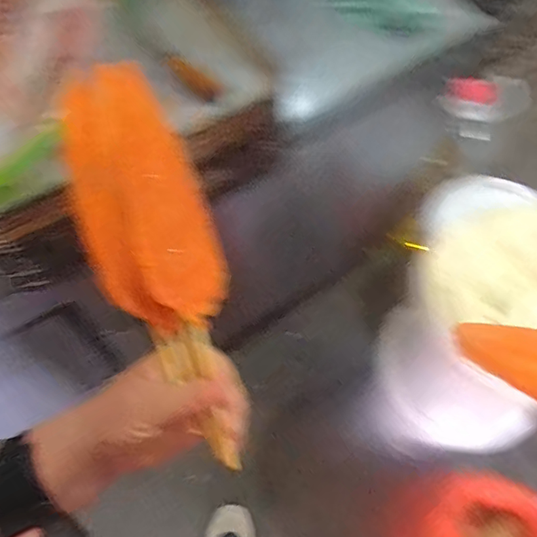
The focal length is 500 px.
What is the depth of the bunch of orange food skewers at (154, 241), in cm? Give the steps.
Opposite edges: (92, 66), (205, 377)
True size ~ 22.7 cm
Apparent size = sqrt((205 - 92)**2 + (377 - 66)**2) = 331 px
Distance from the camera = focal length * true size / apparent size = 500 * 22.7 / 331 = 34.3 cm
